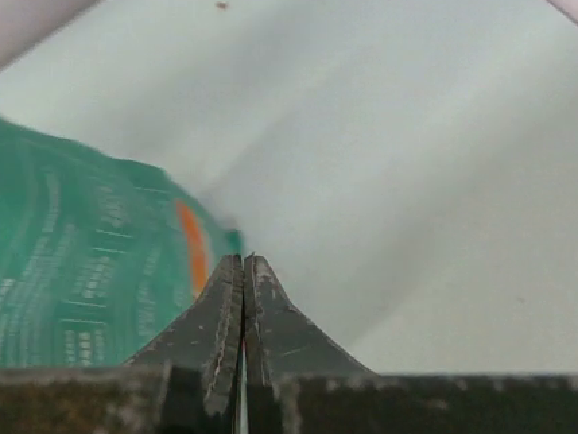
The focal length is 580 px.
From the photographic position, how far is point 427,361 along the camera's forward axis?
0.508 meters

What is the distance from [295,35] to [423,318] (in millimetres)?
319

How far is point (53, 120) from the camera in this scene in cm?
59.5

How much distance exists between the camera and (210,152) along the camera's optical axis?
57.6cm

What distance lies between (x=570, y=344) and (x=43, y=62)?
0.590 meters

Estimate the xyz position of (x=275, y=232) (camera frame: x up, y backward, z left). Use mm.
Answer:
(-14, -549, 14)

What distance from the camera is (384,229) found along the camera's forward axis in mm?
546

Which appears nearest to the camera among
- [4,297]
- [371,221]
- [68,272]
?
[4,297]

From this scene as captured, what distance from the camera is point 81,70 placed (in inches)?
24.10

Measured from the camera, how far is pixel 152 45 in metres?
0.619

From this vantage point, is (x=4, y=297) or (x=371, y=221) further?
(x=371, y=221)

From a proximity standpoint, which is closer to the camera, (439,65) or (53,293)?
(53,293)

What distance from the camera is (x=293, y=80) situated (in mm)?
599

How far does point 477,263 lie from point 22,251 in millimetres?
407

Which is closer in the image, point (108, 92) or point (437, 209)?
point (437, 209)

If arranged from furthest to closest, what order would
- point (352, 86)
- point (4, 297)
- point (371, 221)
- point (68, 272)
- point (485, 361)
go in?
point (352, 86)
point (371, 221)
point (485, 361)
point (68, 272)
point (4, 297)

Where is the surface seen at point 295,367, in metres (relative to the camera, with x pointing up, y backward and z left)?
(-0.020, -0.079, -0.001)

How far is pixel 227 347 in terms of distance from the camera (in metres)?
0.087

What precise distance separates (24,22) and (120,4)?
12.3cm

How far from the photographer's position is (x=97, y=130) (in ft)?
1.931

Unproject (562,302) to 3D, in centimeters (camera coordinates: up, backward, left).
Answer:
(-7.3, -52.0, -23.5)

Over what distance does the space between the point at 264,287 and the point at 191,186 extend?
46.1 cm

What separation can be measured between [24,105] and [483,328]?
0.507 metres
